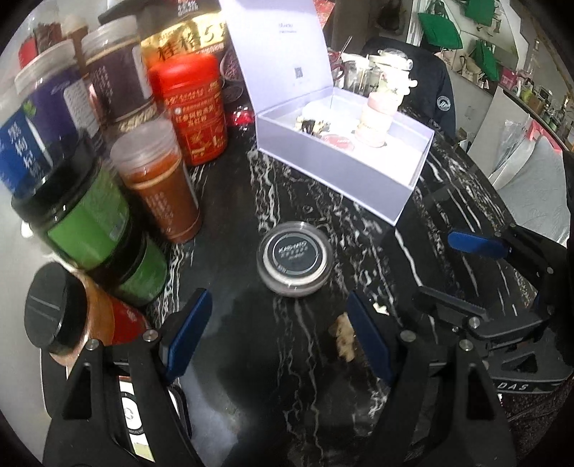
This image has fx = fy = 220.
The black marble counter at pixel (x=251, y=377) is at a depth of one hundred fifty-two millimetres.
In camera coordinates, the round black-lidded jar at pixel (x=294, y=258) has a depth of one hundred eighty-four millimetres.
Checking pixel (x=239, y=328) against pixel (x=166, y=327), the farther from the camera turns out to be pixel (x=239, y=328).
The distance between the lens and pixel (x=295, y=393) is one hundred forty-four millimetres.
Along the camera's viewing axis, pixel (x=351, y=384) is one hundred forty-six millimetres out.
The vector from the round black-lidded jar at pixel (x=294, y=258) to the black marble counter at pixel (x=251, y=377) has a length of one hundred nine millimetres.
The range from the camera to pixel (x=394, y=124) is three hundred forty-five millimetres.
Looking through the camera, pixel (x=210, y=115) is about two hundred forty-nine millimetres away.
